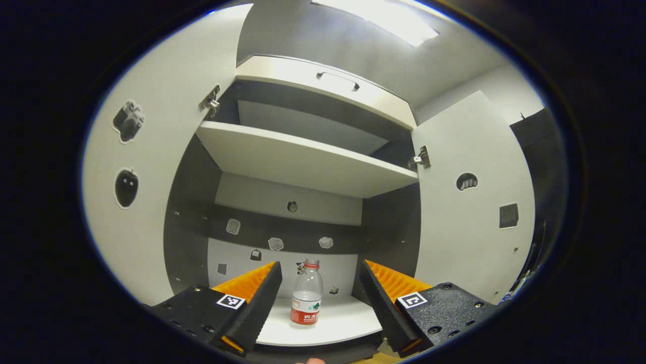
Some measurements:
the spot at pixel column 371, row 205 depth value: 516 mm
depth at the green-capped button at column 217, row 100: not visible
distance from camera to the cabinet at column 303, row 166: 356 mm
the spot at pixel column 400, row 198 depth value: 395 mm
